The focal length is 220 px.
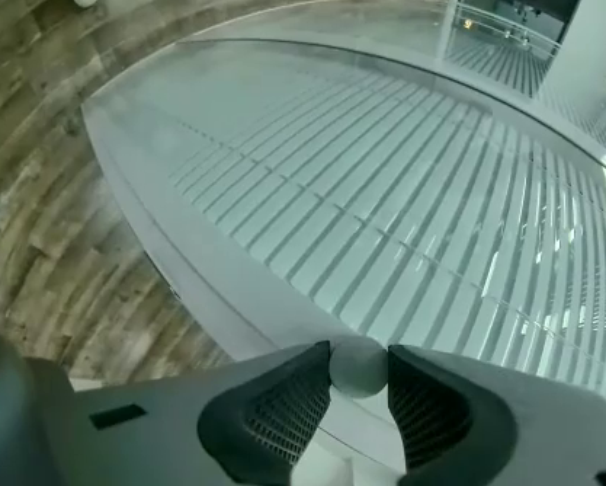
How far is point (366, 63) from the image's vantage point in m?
0.329

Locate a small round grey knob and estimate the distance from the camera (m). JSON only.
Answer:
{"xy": [356, 365], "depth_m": 0.102}

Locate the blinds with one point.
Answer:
(470, 226)

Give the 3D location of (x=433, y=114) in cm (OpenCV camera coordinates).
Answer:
(17.4, -18.2, 24.0)

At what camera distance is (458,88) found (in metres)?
0.246

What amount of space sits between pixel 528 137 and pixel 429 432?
386mm

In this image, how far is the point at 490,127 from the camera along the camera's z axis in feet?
0.696

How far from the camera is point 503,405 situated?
35mm

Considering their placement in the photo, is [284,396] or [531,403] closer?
[531,403]

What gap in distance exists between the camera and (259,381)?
0.068 m

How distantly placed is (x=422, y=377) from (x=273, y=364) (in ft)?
0.188

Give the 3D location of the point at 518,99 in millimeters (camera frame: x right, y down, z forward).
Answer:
(337, -240, 206)

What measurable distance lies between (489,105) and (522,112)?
5.8 cm

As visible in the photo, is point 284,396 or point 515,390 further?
point 284,396

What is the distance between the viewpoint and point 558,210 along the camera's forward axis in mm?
139

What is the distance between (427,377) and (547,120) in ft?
1.393

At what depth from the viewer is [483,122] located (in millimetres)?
218

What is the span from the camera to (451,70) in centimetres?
26.1
